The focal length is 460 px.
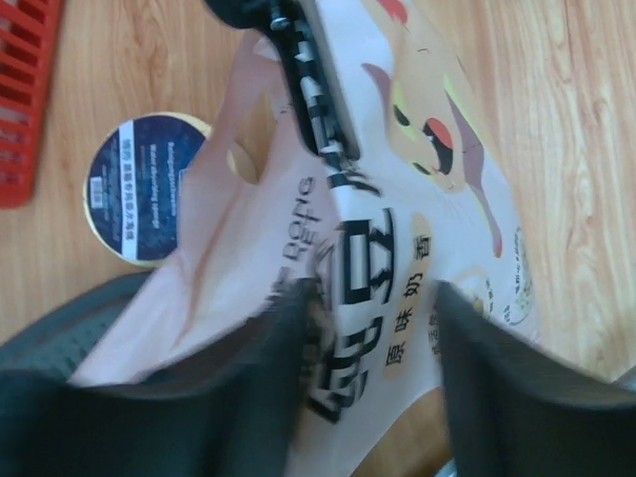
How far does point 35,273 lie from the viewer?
0.37 m

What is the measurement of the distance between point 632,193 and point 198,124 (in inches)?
11.04

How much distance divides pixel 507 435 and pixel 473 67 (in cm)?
28.1

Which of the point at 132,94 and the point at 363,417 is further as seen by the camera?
the point at 132,94

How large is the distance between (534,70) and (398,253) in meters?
0.23

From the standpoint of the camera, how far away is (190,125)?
303mm

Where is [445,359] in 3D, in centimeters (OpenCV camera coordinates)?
(3.5, 3.3, 12.2)

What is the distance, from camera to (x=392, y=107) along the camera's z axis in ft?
0.50

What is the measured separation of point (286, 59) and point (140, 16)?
0.30 meters

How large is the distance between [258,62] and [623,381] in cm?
24.9

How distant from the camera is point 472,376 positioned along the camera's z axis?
9.1 cm

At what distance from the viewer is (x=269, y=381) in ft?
0.30

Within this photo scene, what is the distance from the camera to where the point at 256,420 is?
8.2 centimetres

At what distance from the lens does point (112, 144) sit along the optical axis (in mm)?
317

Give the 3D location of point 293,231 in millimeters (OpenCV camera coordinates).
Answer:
(-7, -2, 140)

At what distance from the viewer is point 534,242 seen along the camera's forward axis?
0.915ft

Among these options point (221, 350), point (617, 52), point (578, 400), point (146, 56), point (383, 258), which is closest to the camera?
point (578, 400)

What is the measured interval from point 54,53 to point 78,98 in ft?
0.14

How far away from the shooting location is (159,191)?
0.31m

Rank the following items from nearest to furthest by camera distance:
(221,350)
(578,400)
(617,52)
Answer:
(578,400)
(221,350)
(617,52)

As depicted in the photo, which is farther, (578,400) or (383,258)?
(383,258)

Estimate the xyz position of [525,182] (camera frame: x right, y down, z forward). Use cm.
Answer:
(13.6, -3.7, 28.2)

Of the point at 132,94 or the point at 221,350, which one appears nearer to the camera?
the point at 221,350
